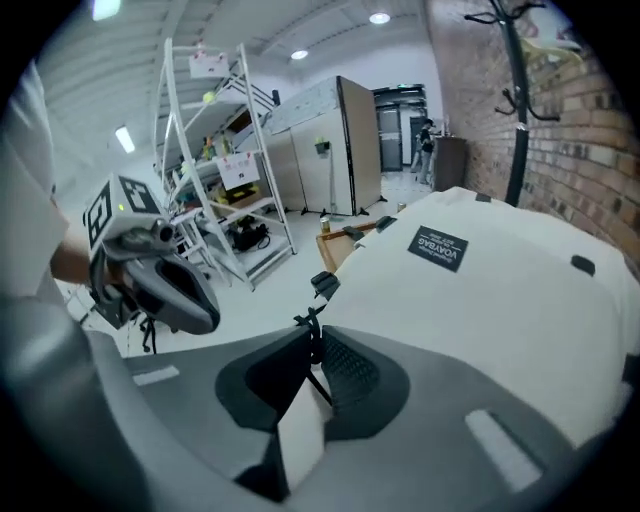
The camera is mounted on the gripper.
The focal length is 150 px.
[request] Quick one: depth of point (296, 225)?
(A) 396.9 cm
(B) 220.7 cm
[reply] B
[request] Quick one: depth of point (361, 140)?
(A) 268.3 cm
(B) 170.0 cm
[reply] B
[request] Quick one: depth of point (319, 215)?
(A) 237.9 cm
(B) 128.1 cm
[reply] A
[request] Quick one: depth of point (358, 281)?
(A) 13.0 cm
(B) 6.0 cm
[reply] A
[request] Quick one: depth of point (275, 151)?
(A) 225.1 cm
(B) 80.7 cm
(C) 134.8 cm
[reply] A
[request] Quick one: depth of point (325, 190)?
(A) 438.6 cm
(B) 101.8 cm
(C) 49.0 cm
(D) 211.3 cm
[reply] D
